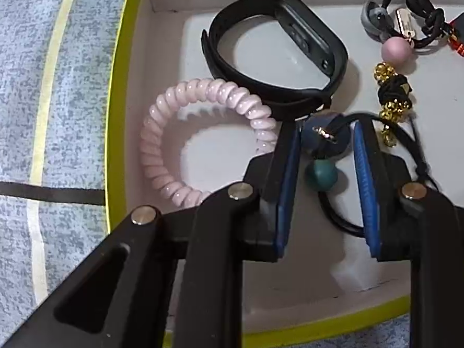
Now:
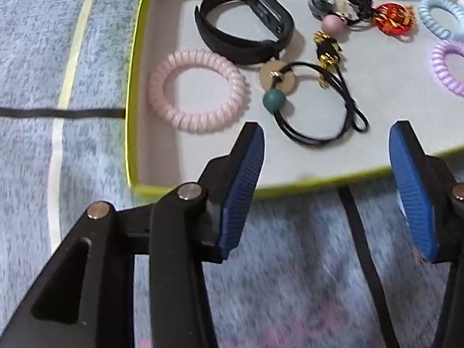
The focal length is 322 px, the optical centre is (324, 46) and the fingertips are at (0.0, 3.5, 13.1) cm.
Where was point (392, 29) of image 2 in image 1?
out of view
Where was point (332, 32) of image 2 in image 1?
[398, 63]
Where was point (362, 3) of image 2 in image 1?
[430, 15]
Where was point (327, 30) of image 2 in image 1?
[392, 59]
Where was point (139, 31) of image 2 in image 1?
[119, 69]
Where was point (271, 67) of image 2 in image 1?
[317, 121]
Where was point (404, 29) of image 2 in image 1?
out of view
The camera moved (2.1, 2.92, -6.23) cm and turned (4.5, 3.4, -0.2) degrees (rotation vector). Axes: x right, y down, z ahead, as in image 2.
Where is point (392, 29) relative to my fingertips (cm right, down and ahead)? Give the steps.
Same point in image 1: out of view, so can't triangulate
Estimated depth ≈ 23.7 cm
Right of the camera = (x - centre x) * depth / focal length = (392 - 324) * 23.7 / 322 = 5.0 cm
Down from the camera = (y - centre y) * depth / focal length = (29 - 46) * 23.7 / 322 = -1.3 cm
From the fingertips = (right, down, depth) - fingertips = (5.0, -1.3, 23.7) - (0.0, 3.5, 13.1) = (5.0, -4.8, 10.6) cm
If I closed now, would that point be between the fingertips? no
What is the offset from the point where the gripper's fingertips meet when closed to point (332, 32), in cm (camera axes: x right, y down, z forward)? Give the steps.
Same point in image 1: (398, 63)
Lens distortion: small
With the camera's turn undone = (398, 63) rotated by (-4.5, -3.4, 0.2) degrees = (378, 88)
Disparity in y = 88 - 32 = 56 px
Pixels from centre = 88 - 46 = 42 px
Depth = (focal length * move down - pixels from centre * move ahead) / disparity = (322 * 2.92 - 42 * (-6.23)) / 56 = (940.24 - (-261.66)) / 56 = 1201.9 / 56 = 21.5 cm
Right of the camera = (x - centre x) * depth / focal length = (332 - 324) * 21.5 / 322 = 0.5 cm
Down from the camera = (y - centre y) * depth / focal length = (32 - 46) * 21.5 / 322 = -0.9 cm
From the fingertips = (right, down, depth) - fingertips = (0.5, -0.9, 21.5) - (0.0, 3.5, 13.1) = (0.5, -4.4, 8.4) cm
If I closed now, would that point be between the fingertips? no
